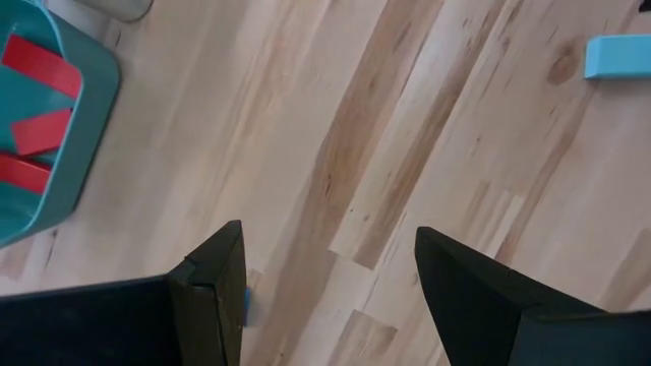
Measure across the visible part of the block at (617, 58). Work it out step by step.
True size ≈ 3.0 cm
Opposite edges: (617, 36), (617, 77)
Size in pixels = 77 − 36 = 41 px
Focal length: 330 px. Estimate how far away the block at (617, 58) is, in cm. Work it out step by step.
Depth = focal length × true size / size in pixels = 330 × 3.0 / 41 = 24.1 cm
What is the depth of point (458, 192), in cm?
27.7
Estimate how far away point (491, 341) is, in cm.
6.7
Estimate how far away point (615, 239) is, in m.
0.268
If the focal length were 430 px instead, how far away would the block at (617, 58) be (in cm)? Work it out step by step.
Depth = focal length × true size / size in pixels = 430 × 3.0 / 41 = 31.5 cm
